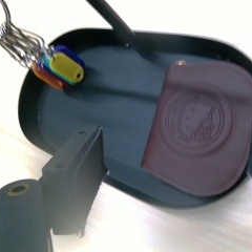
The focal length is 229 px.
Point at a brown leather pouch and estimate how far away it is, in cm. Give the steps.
Position in the image: (202, 130)
Endpoints: (186, 191), (221, 62)
Size in the image = √((221 - 186)² + (191 - 62)²) = 134 px
Real size ≈ 10.6 cm
Depth = focal length × real size / size in the image = 229 × 10.6 / 134 = 18.1 cm
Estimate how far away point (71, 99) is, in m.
0.291
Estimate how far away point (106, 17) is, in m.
0.198
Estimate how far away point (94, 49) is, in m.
0.297
